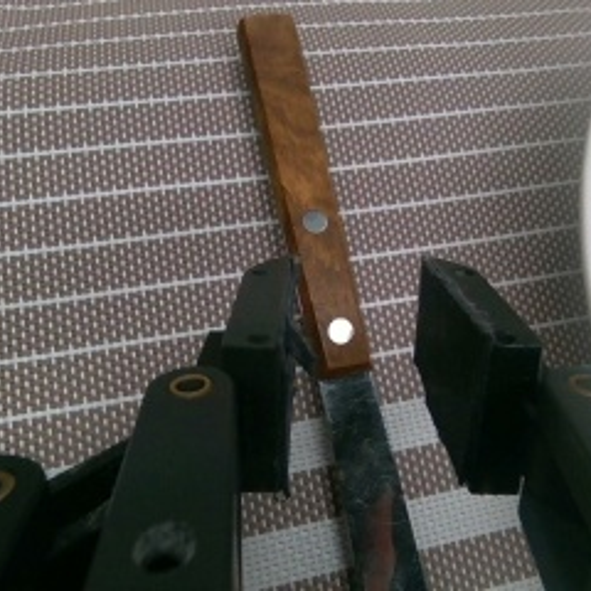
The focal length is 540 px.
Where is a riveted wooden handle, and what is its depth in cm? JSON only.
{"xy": [269, 38], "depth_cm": 14.5}
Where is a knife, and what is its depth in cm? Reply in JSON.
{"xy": [387, 567], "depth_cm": 11.8}
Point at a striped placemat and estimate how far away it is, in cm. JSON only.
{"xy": [112, 205], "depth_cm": 13.6}
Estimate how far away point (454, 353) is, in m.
0.08
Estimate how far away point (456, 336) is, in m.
0.08
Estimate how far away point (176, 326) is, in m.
0.13
